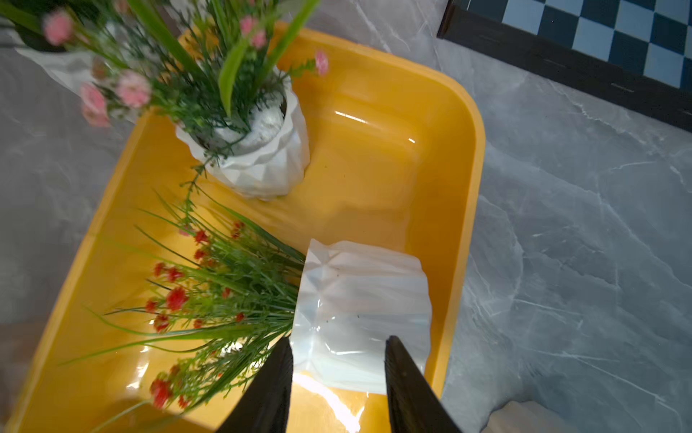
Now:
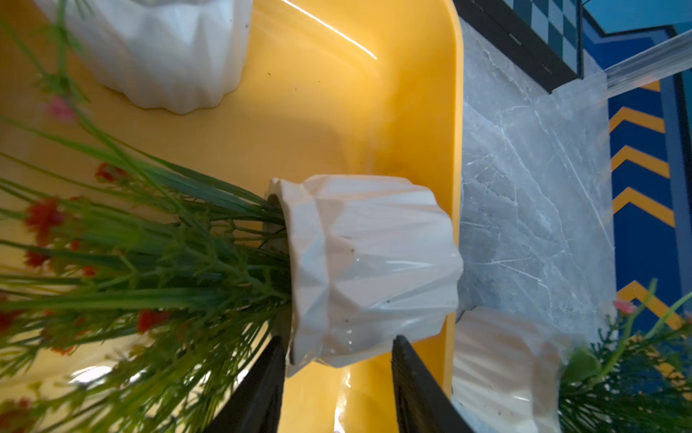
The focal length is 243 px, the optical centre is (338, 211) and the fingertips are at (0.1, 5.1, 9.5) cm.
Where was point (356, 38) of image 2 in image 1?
[397, 129]
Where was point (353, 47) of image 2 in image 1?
[395, 137]
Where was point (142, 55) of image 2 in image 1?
[241, 185]
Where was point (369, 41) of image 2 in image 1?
[408, 131]
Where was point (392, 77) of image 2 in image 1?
[426, 160]
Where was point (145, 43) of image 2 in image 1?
[241, 182]
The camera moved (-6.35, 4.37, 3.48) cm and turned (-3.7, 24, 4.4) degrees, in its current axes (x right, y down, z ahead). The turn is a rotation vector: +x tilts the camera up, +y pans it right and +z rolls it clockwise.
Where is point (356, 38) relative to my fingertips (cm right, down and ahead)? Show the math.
Same point in image 1: (397, 129)
Lens distortion: small
With the camera's turn undone = (397, 129) rotated by (3.7, -24, -4.4) degrees = (287, 111)
Disparity in y = 111 − 38 = 73 px
Pixels from centre = 111 − 211 = -100 px
Depth = (focal length × move down − pixels from centre × move ahead) / disparity = (243 × 4.37 − (-100) × 3.48) / 73 = (1061.91 − (-348)) / 73 = 1409.91 / 73 = 19.3 cm
Right of the camera ≈ 1.4 cm
Down from the camera ≈ -12.9 cm
Offset = (right, down, depth) − fingertips = (1.4, -12.9, 19.3) − (0.1, 5.1, 9.5) = (1.3, -18.0, 9.8) cm
Would the fingertips close on that exact spot? no
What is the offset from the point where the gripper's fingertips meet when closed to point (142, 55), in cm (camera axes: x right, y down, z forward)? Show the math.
Same point in image 1: (241, 185)
Lens distortion: small
With the camera's turn undone = (241, 185) rotated by (3.7, -24, -4.4) degrees = (83, 172)
Disparity in y = 172 − 55 = 117 px
Pixels from centre = 172 − 211 = -39 px
Depth = (focal length × move down − pixels from centre × move ahead) / disparity = (243 × 4.37 − (-39) × 3.48) / 117 = (1061.91 − (-135.72)) / 117 = 1197.63 / 117 = 10.2 cm
Right of the camera ≈ -8.2 cm
Down from the camera ≈ -6.1 cm
Offset = (right, down, depth) − fingertips = (-8.2, -6.1, 10.2) − (0.1, 5.1, 9.5) = (-8.3, -11.2, 0.7) cm
Would the fingertips close on that exact spot? no
